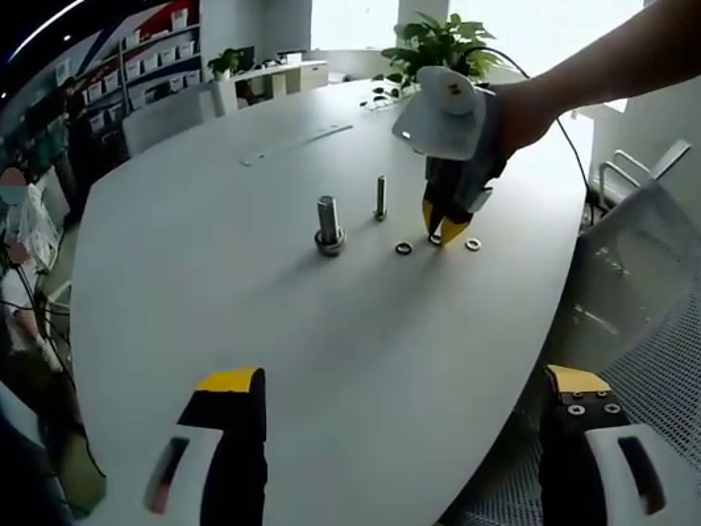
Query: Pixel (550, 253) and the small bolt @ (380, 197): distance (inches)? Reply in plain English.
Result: It's about 9.4 inches.
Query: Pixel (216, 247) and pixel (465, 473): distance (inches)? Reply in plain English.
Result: It's about 14.4 inches.
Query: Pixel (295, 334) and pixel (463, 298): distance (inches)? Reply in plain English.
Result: It's about 6.6 inches.
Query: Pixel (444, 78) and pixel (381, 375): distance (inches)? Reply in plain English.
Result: It's about 9.2 inches.
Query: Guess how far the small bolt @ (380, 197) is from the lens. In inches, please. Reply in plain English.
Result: Roughly 13.6 inches from the viewpoint.
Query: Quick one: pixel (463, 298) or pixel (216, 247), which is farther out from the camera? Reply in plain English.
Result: Pixel (216, 247) is further away.
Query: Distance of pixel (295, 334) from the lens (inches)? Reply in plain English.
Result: I'd estimate 9.8 inches.
